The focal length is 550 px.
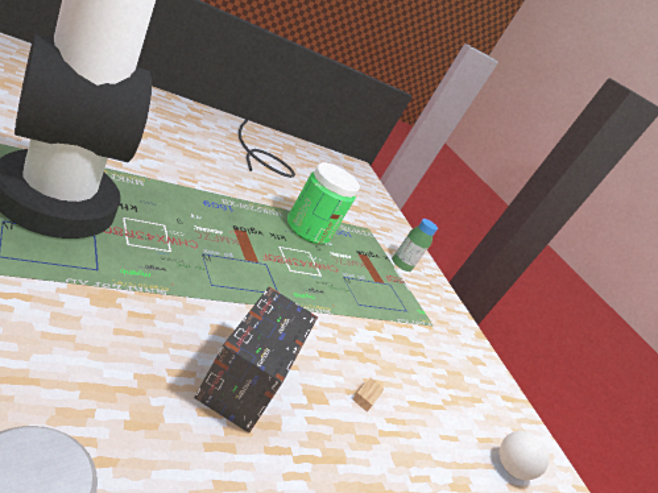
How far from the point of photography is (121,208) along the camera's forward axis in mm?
718

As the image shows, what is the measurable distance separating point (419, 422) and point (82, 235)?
18.15 inches

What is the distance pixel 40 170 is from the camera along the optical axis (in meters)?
0.59

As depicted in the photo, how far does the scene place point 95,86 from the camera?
55.3 centimetres

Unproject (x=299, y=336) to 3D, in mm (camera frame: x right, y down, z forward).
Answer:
(-30, 93, 559)

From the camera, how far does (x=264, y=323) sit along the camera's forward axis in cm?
54.8

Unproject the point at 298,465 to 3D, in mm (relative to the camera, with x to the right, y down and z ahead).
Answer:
(-30, 214, 529)

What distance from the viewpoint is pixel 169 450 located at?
0.47 meters

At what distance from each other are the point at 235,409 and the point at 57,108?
347 mm

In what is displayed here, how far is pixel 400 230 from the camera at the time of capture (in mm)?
1123

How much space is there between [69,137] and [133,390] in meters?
0.27

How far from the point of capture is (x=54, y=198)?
611mm

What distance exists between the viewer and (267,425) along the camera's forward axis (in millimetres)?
550

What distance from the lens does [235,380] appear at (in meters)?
0.51

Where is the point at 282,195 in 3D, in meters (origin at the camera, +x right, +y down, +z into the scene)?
(-0.084, -0.091, 0.986)
